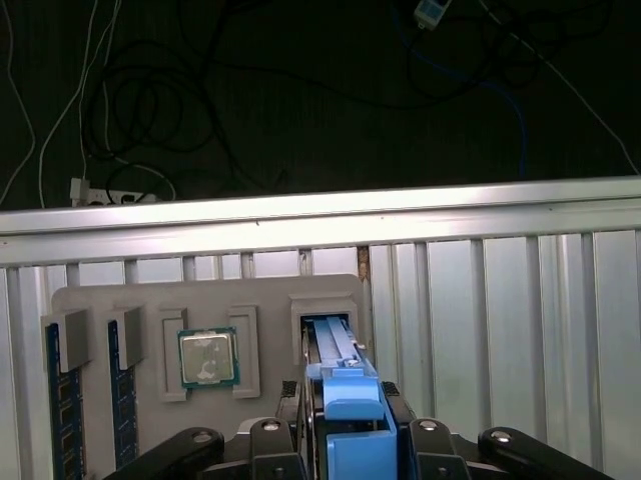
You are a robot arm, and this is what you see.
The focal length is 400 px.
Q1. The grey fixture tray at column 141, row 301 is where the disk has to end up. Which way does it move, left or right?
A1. left

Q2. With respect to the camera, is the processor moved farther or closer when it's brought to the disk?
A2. closer

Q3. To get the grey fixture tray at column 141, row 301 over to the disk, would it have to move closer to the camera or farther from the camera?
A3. closer

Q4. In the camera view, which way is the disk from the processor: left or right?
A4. right

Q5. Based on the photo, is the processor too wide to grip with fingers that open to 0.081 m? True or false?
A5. false

